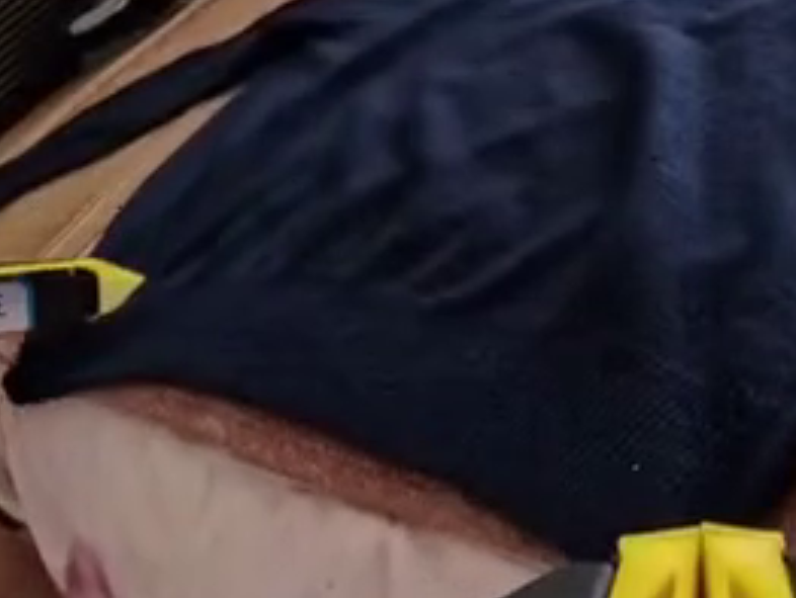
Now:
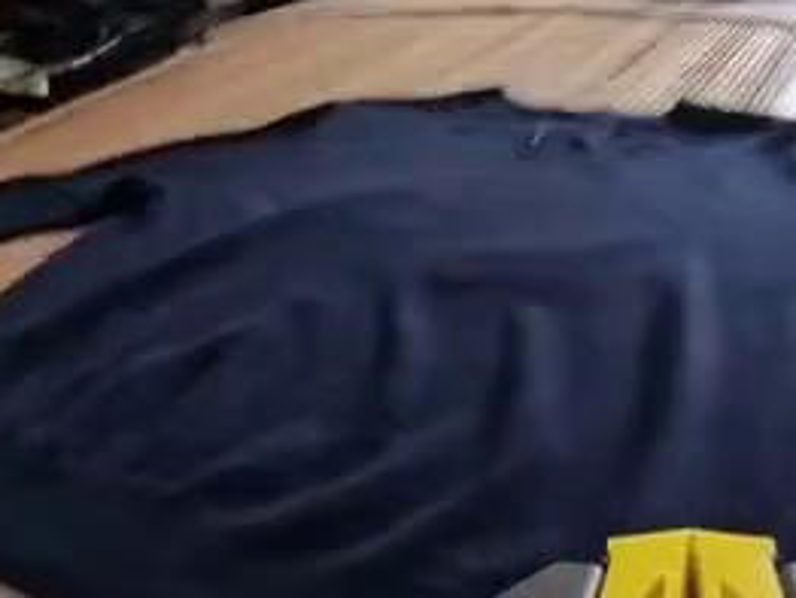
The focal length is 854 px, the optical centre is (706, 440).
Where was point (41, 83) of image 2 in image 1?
out of view
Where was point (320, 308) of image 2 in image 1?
[457, 105]
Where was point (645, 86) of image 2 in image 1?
out of view
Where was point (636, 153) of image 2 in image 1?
out of view
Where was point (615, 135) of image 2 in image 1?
out of view
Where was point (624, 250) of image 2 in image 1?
out of view
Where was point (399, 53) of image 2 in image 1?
out of view
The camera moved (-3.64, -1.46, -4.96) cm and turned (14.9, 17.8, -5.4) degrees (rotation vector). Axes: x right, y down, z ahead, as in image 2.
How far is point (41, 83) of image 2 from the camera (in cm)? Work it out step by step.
In image 1: out of view, so can't triangulate
Estimated depth ≈ 94.2 cm
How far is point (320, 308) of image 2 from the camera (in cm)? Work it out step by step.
In image 1: (457, 105)
Lens distortion: too large to triangulate
Estimated depth ≈ 47.0 cm
